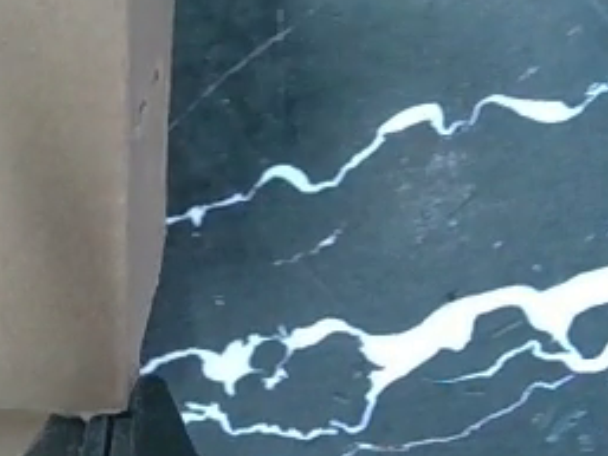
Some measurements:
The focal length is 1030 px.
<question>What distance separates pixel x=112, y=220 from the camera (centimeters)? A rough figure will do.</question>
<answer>About 11 cm.</answer>
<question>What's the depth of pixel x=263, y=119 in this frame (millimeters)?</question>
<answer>Approximately 168 mm.</answer>
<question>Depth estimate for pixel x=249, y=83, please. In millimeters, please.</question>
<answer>166 mm or so.</answer>
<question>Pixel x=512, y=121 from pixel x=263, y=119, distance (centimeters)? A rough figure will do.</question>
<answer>Straight line: 4 cm.</answer>
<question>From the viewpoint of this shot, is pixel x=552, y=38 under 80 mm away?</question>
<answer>no</answer>
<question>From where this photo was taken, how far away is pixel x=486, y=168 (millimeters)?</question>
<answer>The camera is 174 mm from pixel x=486, y=168.</answer>
